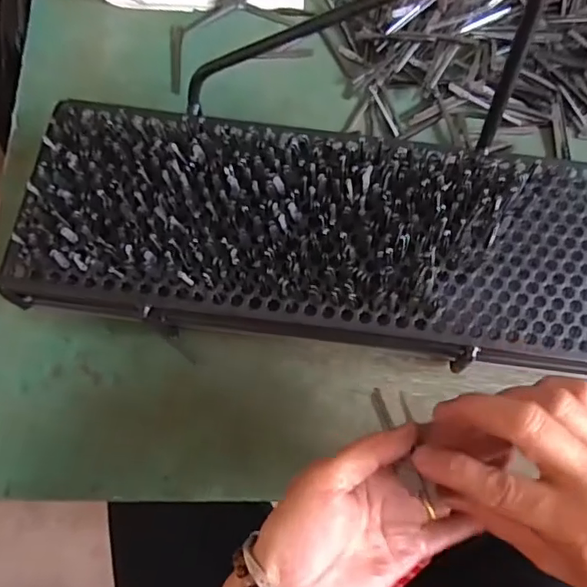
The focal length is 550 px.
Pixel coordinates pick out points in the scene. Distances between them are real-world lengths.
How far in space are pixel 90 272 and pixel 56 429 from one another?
0.412ft

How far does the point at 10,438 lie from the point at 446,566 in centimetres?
34.3

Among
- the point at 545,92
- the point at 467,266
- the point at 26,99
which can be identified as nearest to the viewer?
the point at 467,266

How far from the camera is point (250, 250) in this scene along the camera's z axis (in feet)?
1.170

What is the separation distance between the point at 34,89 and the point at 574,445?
0.494 m

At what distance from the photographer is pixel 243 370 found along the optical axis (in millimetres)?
411

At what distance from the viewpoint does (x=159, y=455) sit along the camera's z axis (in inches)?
15.89

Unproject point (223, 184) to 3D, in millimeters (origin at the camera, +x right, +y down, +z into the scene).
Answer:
(-43, -69, 369)

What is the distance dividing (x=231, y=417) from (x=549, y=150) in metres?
0.334

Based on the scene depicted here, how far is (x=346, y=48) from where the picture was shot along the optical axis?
487 millimetres

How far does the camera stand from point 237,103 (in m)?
0.470

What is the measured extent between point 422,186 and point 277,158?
0.316ft

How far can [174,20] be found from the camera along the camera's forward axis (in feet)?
1.693

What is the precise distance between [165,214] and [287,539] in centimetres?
21.2

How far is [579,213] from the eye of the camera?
0.357 m

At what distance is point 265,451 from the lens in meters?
0.396

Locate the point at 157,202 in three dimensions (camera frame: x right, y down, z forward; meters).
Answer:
(-0.084, -0.057, 0.372)

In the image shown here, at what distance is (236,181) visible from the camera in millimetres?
367

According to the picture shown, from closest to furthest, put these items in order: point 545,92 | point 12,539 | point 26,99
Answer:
point 545,92, point 26,99, point 12,539

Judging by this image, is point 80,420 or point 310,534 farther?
point 80,420

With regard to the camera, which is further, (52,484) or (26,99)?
(26,99)

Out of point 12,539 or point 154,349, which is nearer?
point 154,349

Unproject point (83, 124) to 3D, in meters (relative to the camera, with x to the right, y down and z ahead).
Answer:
(-0.138, -0.113, 0.403)
